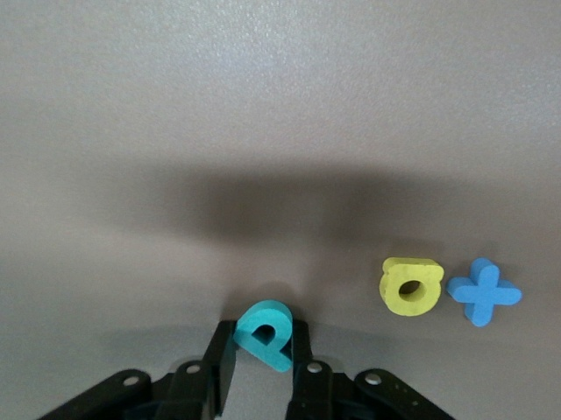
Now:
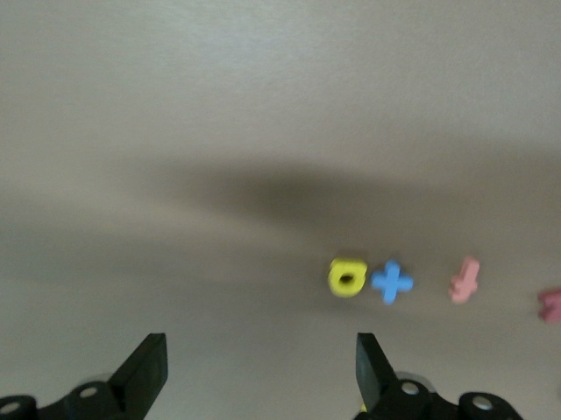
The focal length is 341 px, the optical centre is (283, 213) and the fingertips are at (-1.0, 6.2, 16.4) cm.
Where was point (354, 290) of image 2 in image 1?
[425, 304]
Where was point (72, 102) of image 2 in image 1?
out of view
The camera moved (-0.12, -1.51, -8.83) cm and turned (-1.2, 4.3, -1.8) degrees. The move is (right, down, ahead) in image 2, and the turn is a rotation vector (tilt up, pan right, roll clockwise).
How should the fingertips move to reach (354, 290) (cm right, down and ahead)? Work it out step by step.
In image 1: (425, 304)
Lens distortion: small
Without the rotation = (425, 304) rotated by (1.2, -4.3, 1.8) degrees = (392, 298)
Disparity in x = 392 - 354 = 38 px
Pixels from centre = 392 - 283 = 109 px
Depth = (focal length * move right - pixels from centre * move ahead) / disparity = (341 * (-0.12) - 109 * (-8.83)) / 38 = (-40.92 - (-962.47)) / 38 = 921.55 / 38 = 24.3 cm
Right of the camera = (x - centre x) * depth / focal length = (354 - 283) * 24.3 / 341 = 5.1 cm
Down from the camera = (y - centre y) * depth / focal length = (290 - 213) * 24.3 / 341 = 5.5 cm
Offset = (right, down, depth) - fingertips = (5.1, 5.5, 24.3) - (-1.0, 6.2, 16.4) = (6.1, -0.7, 7.9) cm
Between the fingers? no
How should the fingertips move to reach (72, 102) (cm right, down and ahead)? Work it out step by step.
In image 1: out of view, so can't triangulate
Estimated depth: about 19.8 cm
Right of the camera: about -12.4 cm
Down from the camera: about -6.5 cm
Offset = (right, down, depth) - fingertips = (-12.4, -6.5, 19.8) - (-1.0, 6.2, 16.4) = (-11.4, -12.7, 3.4) cm
Between the fingers? no
